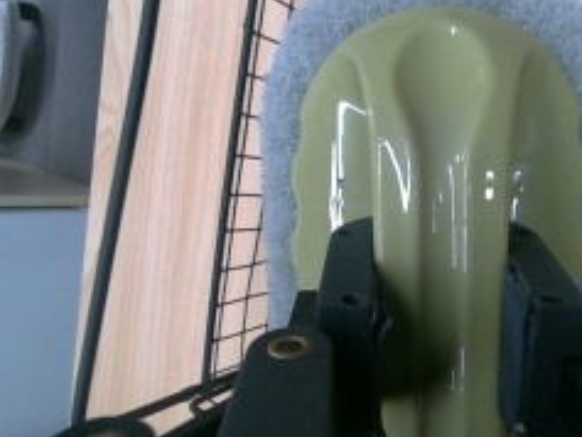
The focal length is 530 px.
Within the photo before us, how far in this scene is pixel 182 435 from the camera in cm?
6.8

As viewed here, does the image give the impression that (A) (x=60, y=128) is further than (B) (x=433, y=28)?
Yes

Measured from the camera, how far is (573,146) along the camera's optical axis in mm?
92

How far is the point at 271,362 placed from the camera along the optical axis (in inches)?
2.75

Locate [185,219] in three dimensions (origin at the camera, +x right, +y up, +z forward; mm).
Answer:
(-60, -1, 325)

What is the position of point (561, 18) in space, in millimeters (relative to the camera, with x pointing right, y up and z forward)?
(50, 37, 93)

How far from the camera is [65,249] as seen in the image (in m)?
1.376

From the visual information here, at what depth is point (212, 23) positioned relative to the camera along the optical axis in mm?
304

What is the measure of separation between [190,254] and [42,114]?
1.581m

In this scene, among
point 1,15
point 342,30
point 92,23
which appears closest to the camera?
point 342,30

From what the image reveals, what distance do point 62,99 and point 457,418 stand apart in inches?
68.58

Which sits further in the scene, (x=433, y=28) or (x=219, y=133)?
(x=219, y=133)

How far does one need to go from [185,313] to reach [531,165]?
0.267 m

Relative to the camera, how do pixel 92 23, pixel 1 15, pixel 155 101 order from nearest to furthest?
pixel 155 101 < pixel 92 23 < pixel 1 15

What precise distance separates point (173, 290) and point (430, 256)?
27.1 centimetres

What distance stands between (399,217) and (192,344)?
0.265 meters

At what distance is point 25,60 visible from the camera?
1768mm

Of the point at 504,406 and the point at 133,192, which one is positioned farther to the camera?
the point at 133,192

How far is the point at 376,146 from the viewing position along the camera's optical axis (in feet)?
0.281

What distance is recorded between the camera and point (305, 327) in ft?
0.250

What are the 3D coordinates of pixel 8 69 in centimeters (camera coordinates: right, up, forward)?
(-78.6, 41.9, 166.1)

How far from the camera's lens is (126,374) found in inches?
14.75

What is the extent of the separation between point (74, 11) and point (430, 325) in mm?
1721
